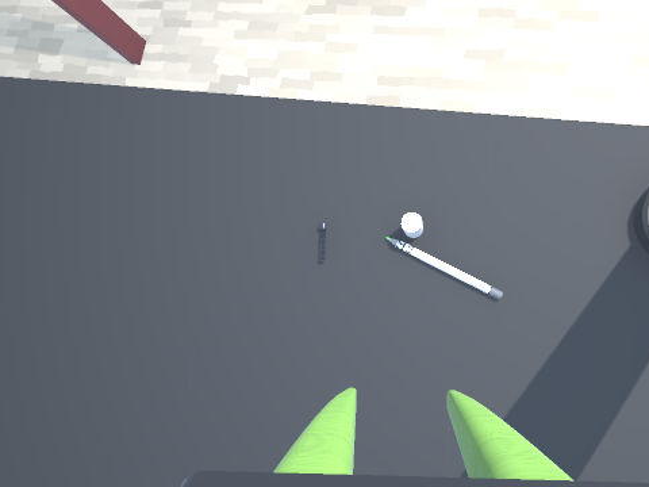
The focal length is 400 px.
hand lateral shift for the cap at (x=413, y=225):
Right: 3.0 centimeters
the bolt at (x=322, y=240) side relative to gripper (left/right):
Left
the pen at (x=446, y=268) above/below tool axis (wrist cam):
Up: 0.4 centimeters
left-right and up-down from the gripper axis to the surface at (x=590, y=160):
Right: 20.2 centimeters; up: 10.9 centimeters
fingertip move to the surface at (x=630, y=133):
Right: 23.9 centimeters; up: 13.4 centimeters; forward: 25.6 centimeters
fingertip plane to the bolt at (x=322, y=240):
27.2 centimeters
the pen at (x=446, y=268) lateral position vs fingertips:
Right: 6.4 centimeters
